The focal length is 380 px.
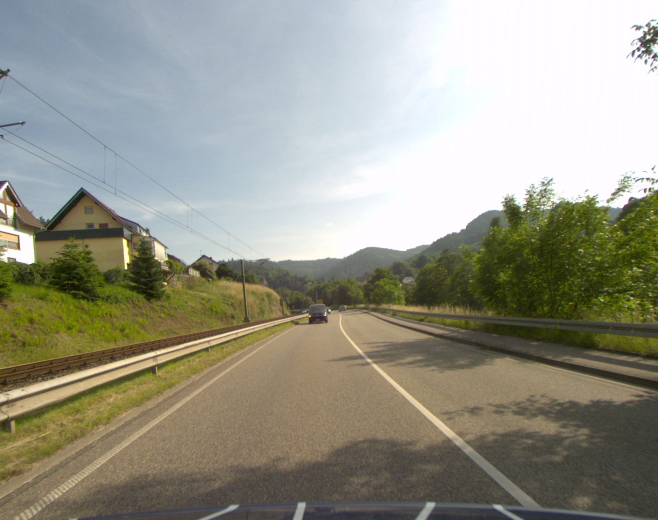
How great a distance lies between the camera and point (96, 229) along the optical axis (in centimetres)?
5024

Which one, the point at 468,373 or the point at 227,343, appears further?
the point at 227,343

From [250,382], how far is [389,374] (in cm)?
335

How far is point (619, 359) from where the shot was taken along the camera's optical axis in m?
9.45

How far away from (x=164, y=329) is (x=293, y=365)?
798 inches

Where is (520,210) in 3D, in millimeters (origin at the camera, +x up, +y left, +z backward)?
(2001, -8255, -17706)

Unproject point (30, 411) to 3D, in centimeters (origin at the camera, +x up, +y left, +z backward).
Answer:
(-181, 359, -412)

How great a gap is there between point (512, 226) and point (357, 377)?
10788mm

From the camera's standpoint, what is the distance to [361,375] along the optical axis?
30.0 ft

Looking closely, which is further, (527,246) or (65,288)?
(65,288)

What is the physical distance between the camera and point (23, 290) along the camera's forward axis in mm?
20520

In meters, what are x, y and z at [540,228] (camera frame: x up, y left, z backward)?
(1.14, -8.35, -16.17)

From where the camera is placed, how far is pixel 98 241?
5020 centimetres

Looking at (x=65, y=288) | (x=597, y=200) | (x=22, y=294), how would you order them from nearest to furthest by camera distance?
(x=597, y=200) → (x=22, y=294) → (x=65, y=288)

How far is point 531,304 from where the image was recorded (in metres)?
15.3

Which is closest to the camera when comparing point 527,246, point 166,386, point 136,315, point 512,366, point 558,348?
point 166,386

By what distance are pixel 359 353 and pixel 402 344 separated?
3.37 m

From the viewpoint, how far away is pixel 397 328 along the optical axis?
26293 millimetres

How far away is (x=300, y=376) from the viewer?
9.17 metres

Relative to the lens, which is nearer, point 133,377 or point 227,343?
point 133,377

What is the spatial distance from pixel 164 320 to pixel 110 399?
1031 inches

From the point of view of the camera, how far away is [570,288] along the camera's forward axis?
47.5ft

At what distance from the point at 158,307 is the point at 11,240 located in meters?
17.4
